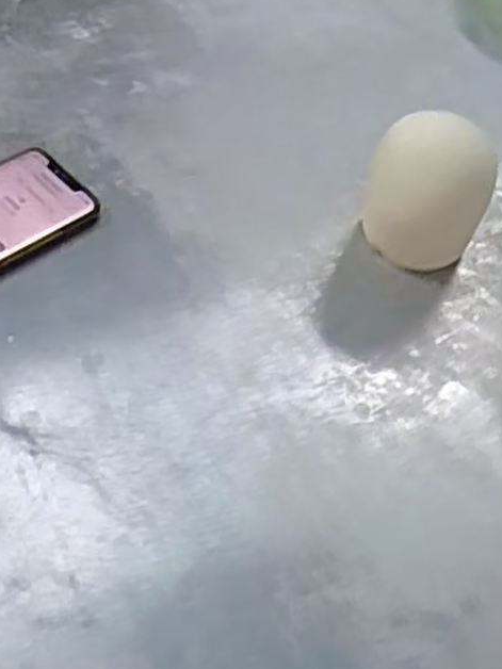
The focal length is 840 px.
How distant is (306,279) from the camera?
1.723 feet

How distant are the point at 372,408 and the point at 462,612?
0.12 meters

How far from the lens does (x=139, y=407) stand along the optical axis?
0.46 m

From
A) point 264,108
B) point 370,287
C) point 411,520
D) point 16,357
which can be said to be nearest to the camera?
point 411,520

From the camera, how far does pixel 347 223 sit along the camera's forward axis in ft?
1.82

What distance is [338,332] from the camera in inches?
19.87

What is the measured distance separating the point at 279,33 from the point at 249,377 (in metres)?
0.34

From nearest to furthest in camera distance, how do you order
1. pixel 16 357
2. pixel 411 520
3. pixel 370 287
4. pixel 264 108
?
pixel 411 520, pixel 16 357, pixel 370 287, pixel 264 108

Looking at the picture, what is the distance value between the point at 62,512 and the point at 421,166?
287mm

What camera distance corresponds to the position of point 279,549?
41.7 centimetres

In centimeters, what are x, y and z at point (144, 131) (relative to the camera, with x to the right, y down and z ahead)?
(-7.6, -14.5, 59.7)

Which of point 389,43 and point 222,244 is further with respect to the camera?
point 389,43

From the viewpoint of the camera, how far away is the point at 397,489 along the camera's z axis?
0.44 m

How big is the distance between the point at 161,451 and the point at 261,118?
0.28 meters

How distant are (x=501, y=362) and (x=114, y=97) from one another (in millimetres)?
335

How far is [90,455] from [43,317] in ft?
0.32

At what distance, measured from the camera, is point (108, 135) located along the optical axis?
59.0 centimetres

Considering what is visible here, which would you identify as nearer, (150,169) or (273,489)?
(273,489)

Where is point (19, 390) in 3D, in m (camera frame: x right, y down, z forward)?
(-0.126, 0.030, 0.460)

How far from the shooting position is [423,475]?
44.7 cm

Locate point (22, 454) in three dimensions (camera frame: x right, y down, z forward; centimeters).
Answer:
(-11.6, 6.1, 43.3)

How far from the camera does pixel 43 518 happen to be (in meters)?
0.42
